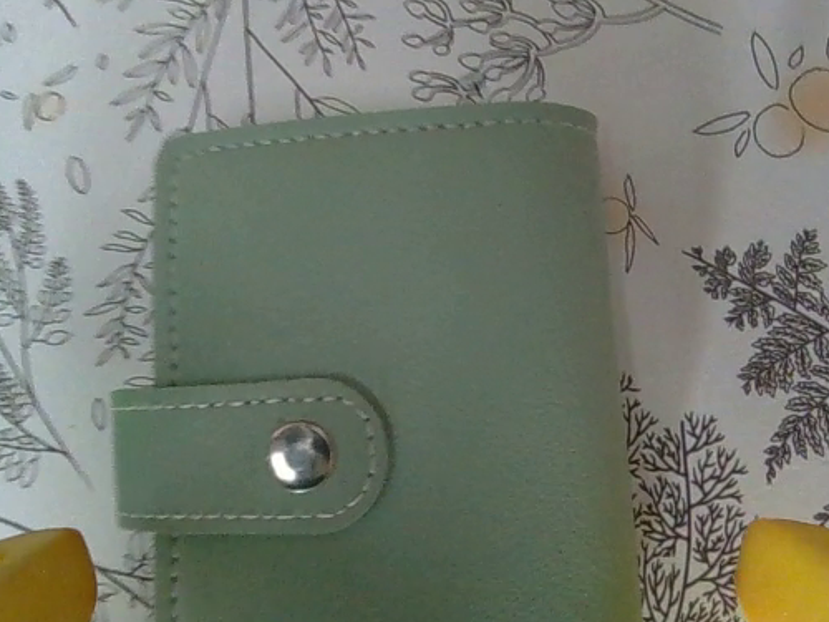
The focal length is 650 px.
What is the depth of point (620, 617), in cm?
9.2
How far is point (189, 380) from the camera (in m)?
0.102
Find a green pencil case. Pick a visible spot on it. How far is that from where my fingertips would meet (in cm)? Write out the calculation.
Where the fingertips would meet: at (416, 557), depth ≈ 9.3 cm
Green pencil case: at (387, 279), depth ≈ 9.9 cm
Ahead = object depth − fingertip depth = 9.9 − 9.3 = 0.6 cm
Right of the fingertips ≈ -0.4 cm
Down from the fingertips ≈ -4.0 cm
Straight-line distance = √(ahead² + right² + down²) = √(0.6² + (-0.4)² + (-4.0)²) = 4.1 cm
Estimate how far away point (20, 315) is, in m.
0.125
